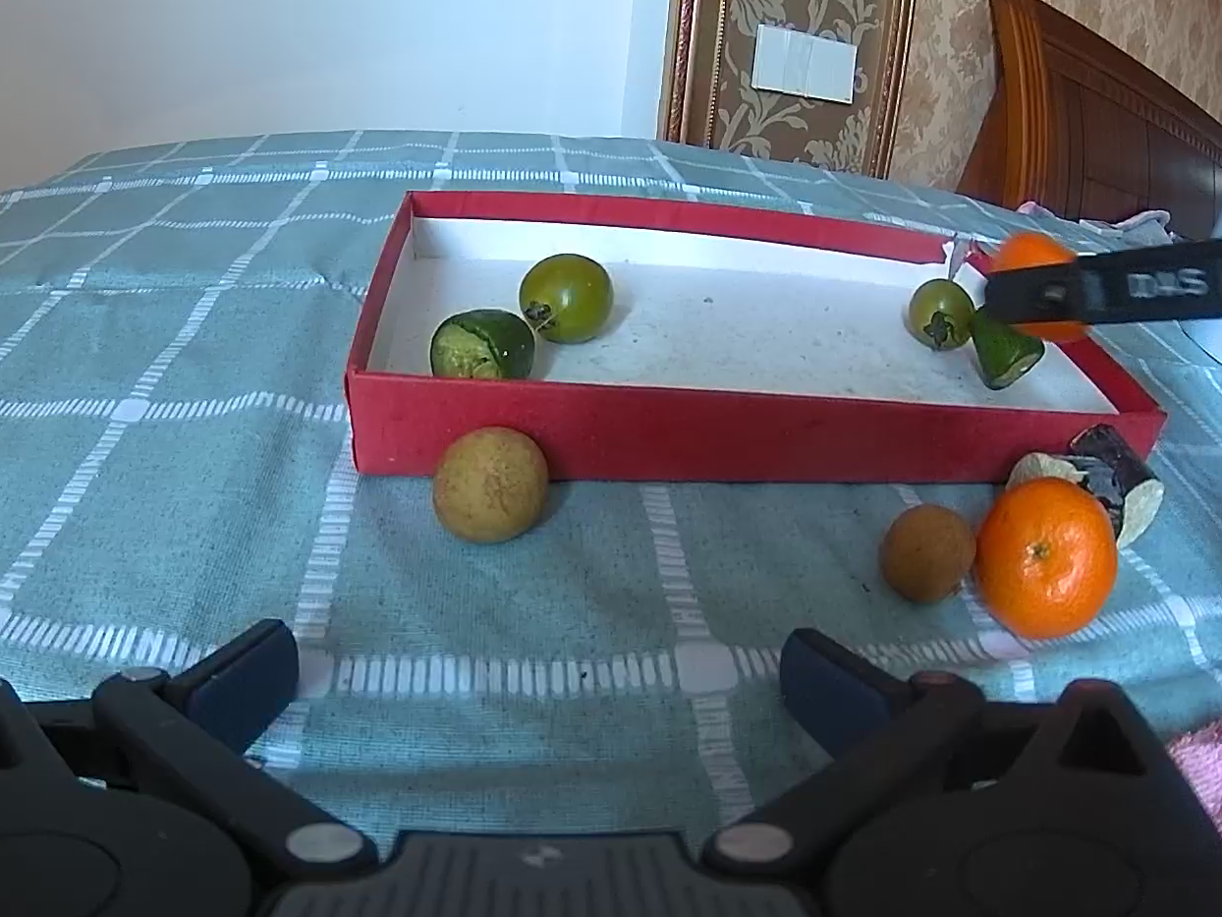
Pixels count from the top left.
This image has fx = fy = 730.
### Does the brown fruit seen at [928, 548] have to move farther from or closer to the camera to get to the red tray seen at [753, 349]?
farther

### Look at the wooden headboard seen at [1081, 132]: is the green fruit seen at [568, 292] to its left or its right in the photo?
left

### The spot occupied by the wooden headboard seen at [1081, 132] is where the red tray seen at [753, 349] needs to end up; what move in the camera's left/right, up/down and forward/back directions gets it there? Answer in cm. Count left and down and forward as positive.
-90.2, -54.6, 67.7

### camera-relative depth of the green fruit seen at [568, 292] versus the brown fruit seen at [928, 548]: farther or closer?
farther

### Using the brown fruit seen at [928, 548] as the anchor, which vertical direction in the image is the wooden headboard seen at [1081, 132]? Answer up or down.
up

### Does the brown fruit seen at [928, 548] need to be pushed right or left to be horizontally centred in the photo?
left

